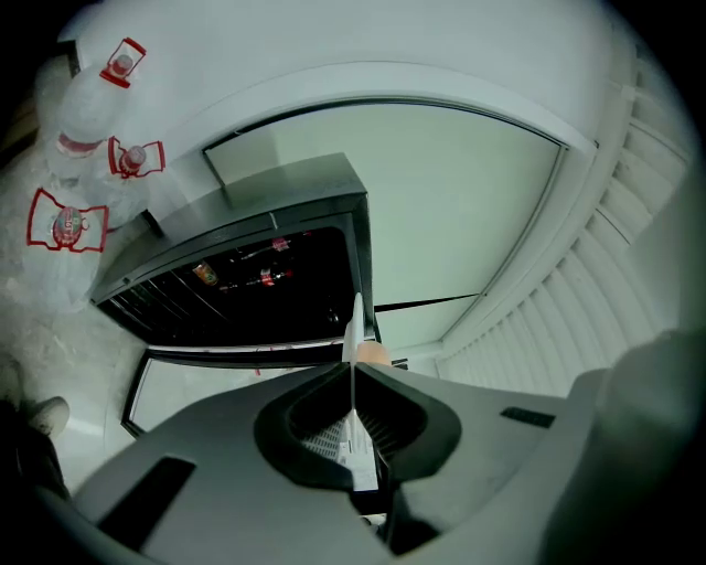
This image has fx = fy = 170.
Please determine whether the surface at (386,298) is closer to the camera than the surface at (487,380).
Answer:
yes
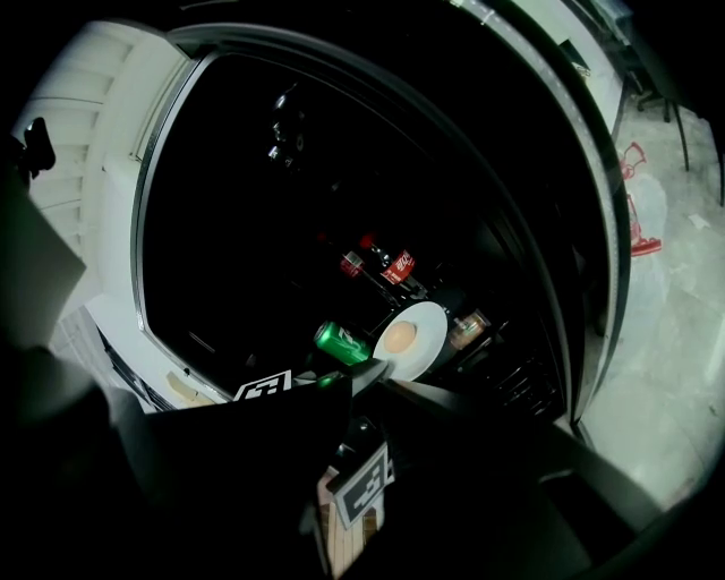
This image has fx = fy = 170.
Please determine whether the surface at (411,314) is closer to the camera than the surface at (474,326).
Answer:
yes
